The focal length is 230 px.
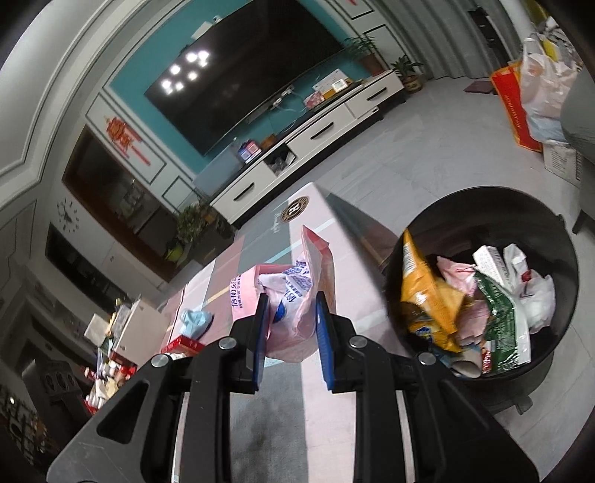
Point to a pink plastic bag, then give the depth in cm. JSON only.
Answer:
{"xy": [294, 297], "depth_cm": 10.9}

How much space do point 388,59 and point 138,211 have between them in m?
3.87

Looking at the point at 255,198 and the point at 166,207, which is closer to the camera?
the point at 255,198

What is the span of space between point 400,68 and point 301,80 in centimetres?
102.0

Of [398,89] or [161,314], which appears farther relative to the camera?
[398,89]

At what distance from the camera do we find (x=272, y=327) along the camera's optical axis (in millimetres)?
112

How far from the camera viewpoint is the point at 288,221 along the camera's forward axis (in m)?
0.50

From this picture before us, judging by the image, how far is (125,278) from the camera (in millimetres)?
2666

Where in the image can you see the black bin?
[558, 334]

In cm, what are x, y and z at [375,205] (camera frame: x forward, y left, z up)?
(104.2, -38.7, 17.0)

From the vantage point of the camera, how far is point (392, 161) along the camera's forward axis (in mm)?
1181

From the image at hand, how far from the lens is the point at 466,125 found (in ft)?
2.98

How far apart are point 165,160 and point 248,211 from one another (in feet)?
3.39

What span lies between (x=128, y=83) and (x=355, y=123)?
2269 millimetres

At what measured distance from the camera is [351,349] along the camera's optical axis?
0.239 feet

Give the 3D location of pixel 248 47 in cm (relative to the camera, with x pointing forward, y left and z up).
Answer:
(145.3, 40.9, 170.9)

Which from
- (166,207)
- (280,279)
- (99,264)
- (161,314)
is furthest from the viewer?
(99,264)

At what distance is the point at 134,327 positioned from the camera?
49.7 cm

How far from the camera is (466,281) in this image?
225mm
